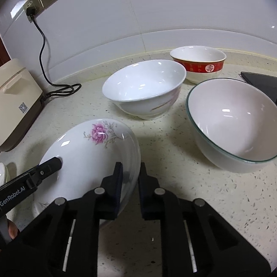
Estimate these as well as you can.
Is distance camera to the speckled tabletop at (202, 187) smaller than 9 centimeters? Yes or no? No.
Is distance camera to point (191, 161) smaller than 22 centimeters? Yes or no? Yes.
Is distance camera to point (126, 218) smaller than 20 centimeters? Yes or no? Yes.
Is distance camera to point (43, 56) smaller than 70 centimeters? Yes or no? Yes.
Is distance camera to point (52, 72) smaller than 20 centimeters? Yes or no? No.
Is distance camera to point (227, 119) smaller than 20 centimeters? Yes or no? Yes.
